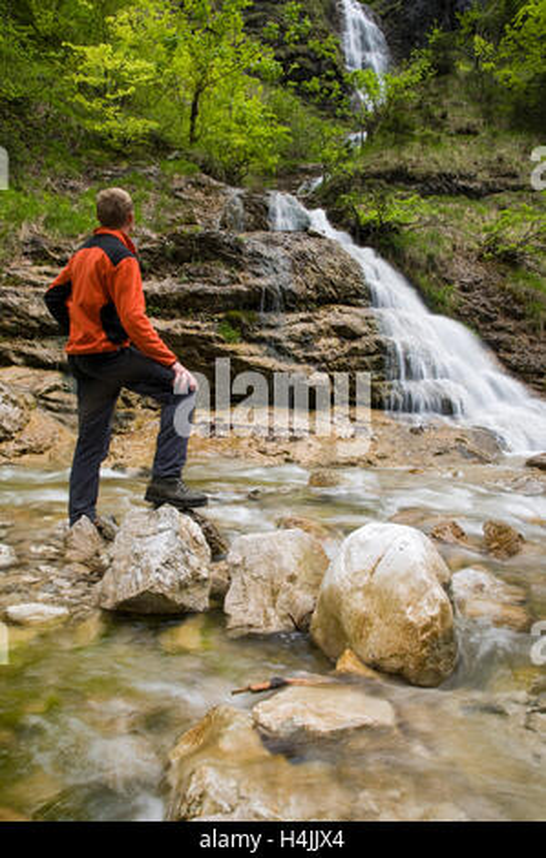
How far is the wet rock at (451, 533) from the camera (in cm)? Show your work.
Edges: (430, 534), (465, 532)
True span ≈ 26.3 cm
Span in pixels = sqrt((465 - 430)^2 + (534 - 532)^2) = 35 px
Focal length ≈ 520 px
Depth = focal length * true span / span in pixels = 520 * 26.3 / 35 = 390.7 cm
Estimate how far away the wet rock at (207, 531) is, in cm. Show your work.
Edges: (193, 510), (220, 560)
True span ≈ 38.3 cm
Span in pixels = sqrt((220 - 193)^2 + (560 - 510)^2) = 57 px
Depth = focal length * true span / span in pixels = 520 * 38.3 / 57 = 349.4 cm
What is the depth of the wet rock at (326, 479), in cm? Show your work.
Edges: (308, 479), (340, 479)
True span ≈ 35.0 cm
Span in pixels = 340 - 308 = 32 px
Depth = focal length * true span / span in pixels = 520 * 35.0 / 32 = 568.8 cm
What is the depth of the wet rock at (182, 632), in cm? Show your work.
Edges: (159, 636), (204, 636)
True span ≈ 21.3 cm
Span in pixels = 204 - 159 = 45 px
Depth = focal length * true span / span in pixels = 520 * 21.3 / 45 = 246.1 cm
